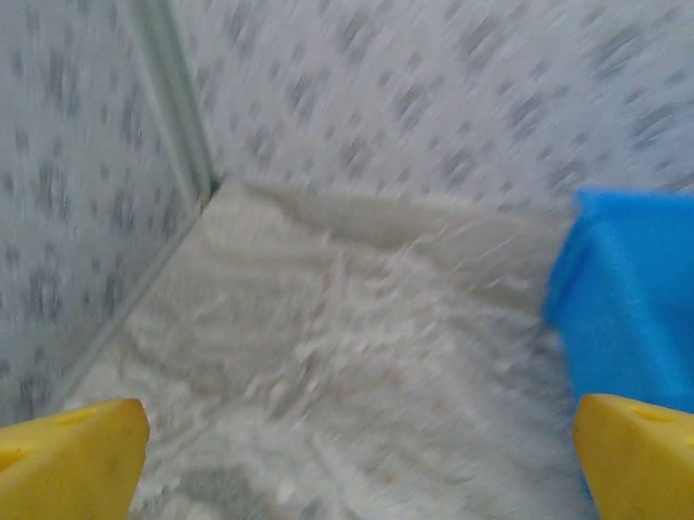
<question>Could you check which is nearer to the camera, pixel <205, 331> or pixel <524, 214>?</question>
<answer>Pixel <205, 331> is closer to the camera.</answer>
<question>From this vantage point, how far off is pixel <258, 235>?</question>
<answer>I'd say 45.1 cm.</answer>
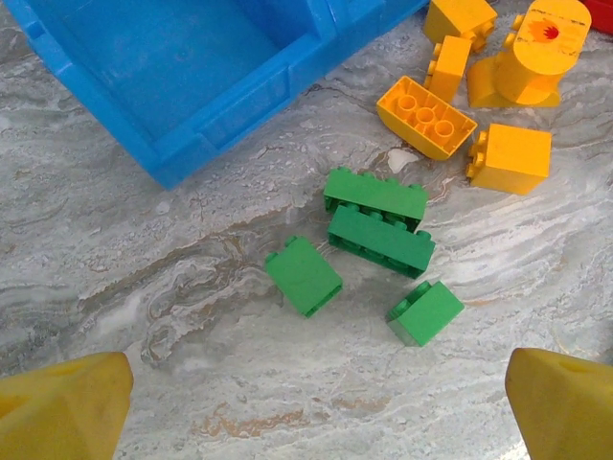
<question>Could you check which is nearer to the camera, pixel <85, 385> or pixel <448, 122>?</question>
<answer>Pixel <85, 385> is closer to the camera.</answer>
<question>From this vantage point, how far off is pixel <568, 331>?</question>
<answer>I'd say 23.3 cm.</answer>
